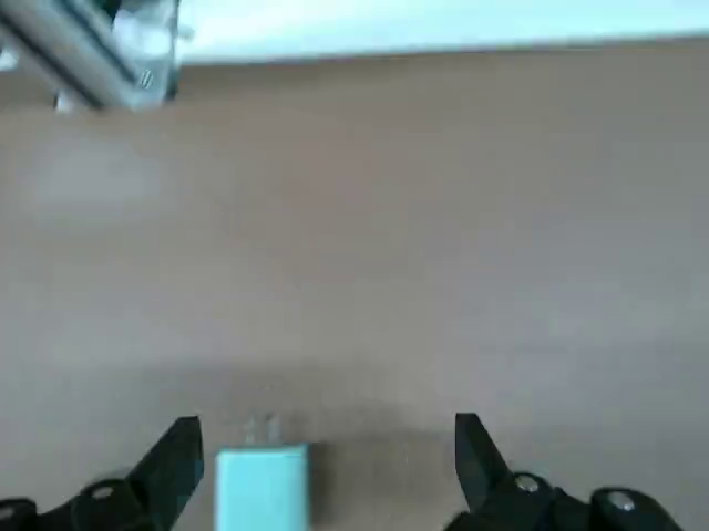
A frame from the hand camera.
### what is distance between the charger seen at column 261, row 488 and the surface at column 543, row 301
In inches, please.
Just about 7 inches.

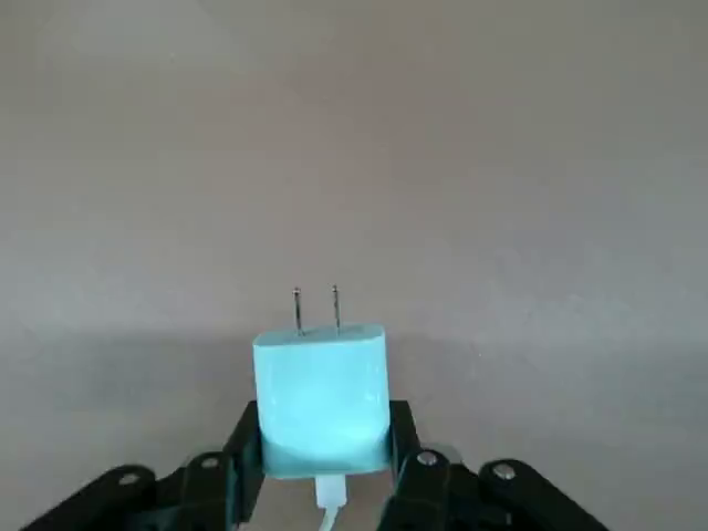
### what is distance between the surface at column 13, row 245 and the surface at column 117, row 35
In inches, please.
Just about 5 inches.

